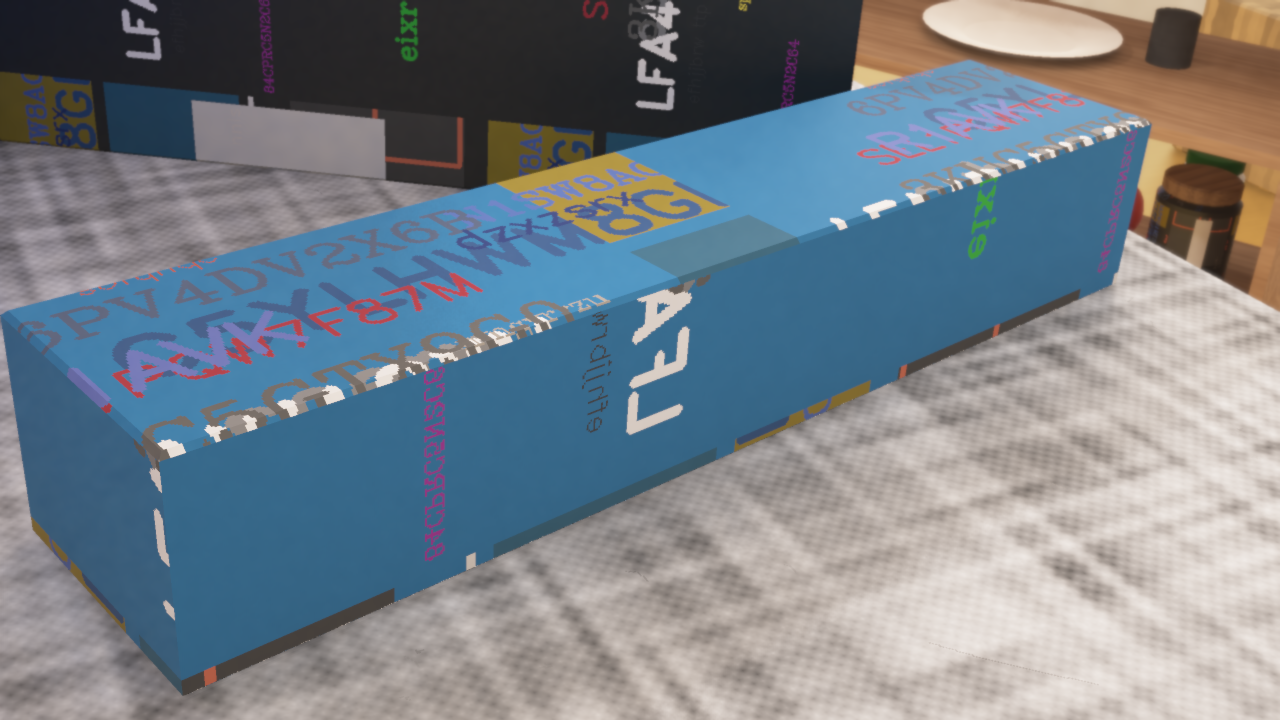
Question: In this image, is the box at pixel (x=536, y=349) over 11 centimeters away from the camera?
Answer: Yes

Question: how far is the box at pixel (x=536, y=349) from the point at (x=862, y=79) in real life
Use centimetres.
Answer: 254 centimeters

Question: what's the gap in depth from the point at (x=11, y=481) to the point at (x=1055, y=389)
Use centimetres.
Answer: 5 centimeters

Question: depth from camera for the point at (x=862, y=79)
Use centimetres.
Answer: 268 centimeters

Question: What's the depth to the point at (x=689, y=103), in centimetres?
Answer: 33 centimeters

